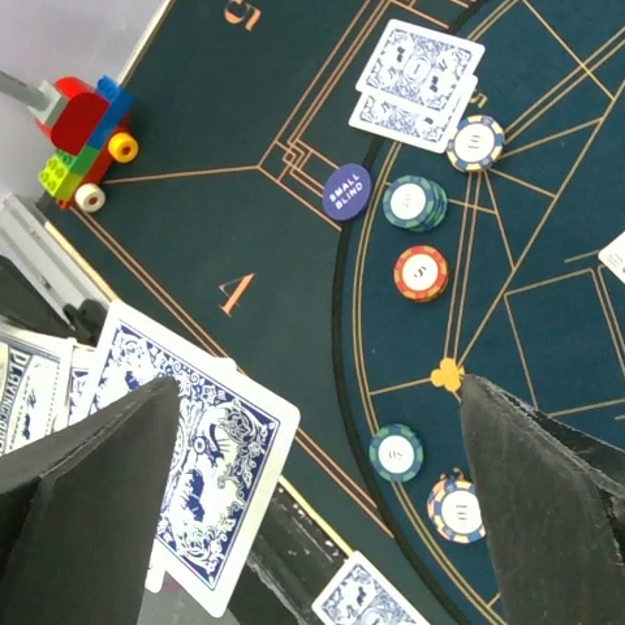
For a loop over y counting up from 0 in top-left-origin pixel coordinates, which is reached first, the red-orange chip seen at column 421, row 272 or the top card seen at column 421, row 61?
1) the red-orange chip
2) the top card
2
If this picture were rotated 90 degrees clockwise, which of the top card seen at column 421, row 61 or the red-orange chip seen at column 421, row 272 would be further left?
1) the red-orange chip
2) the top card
1
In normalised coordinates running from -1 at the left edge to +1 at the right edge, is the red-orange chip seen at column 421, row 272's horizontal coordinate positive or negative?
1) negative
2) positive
2
